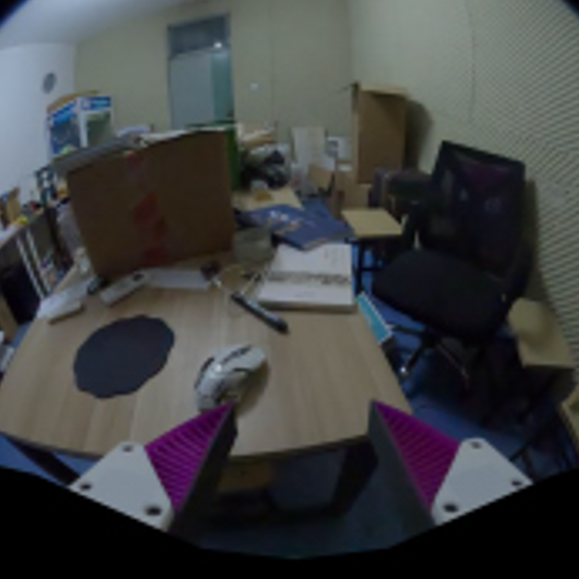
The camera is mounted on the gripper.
How far is the dark round mouse mat located at (x=122, y=353) away from the worktop located at (x=306, y=389)? Measure in centimetres.
33
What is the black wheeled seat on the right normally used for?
Sitting at a desk
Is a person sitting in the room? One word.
No
In this image, is the worktop located at (x=306, y=389) over 18 cm away from the camera?
Yes
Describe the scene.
A gripper with purple ridged pads faces a wooden table in a cluttered room. On the table are a dark round mat, a computer mouse, a white box-like item and a large piece of cardboard. A black office chair stands to the right, with cardboard boxes and other clutter behind.
Not the pixel distance, the real one: how far is the office chair located at (x=456, y=256) from the surface at (x=389, y=81)? Measure in centimetres.
203
